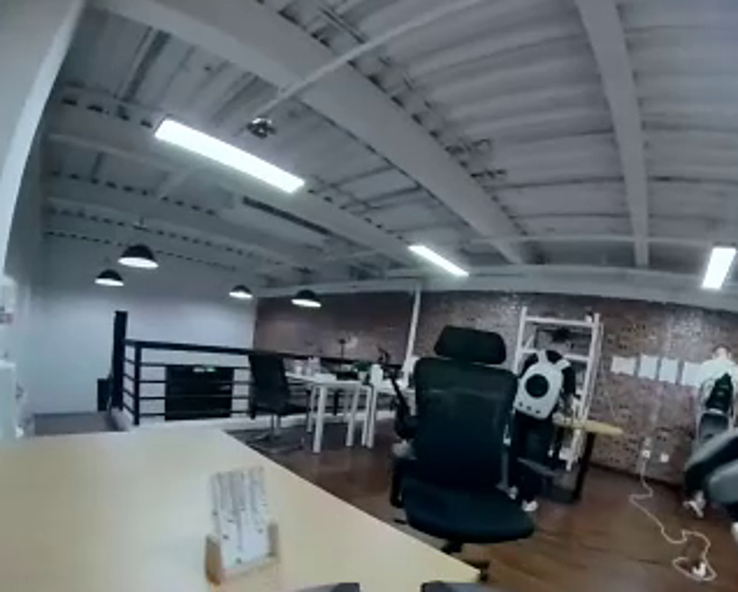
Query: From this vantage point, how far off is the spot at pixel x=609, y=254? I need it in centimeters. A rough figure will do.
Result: Its depth is about 396 centimeters.
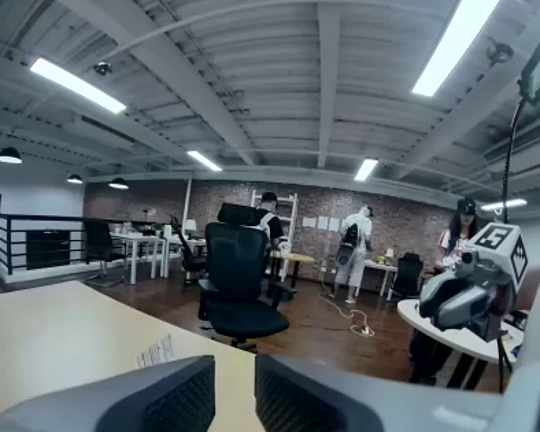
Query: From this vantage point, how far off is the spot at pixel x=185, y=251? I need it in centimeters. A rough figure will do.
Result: Its depth is about 290 centimeters.
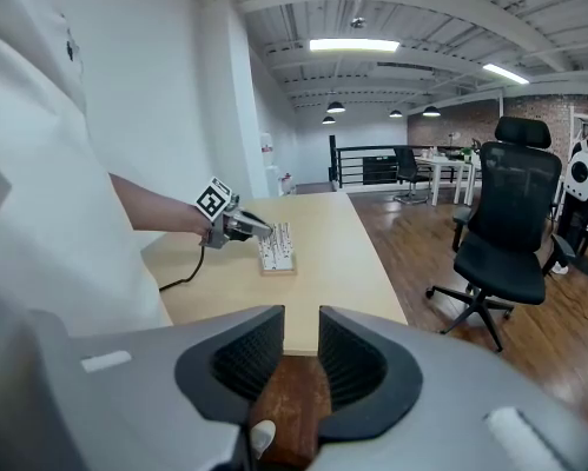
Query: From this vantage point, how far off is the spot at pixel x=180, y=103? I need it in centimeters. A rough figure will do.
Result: Its depth is about 86 centimeters.
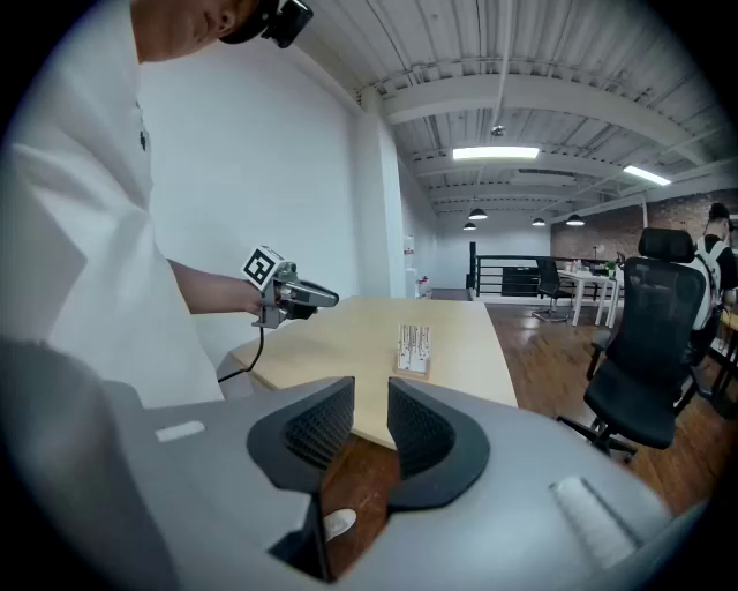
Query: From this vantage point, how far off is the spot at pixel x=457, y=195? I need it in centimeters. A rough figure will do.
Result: Its depth is about 406 centimeters.
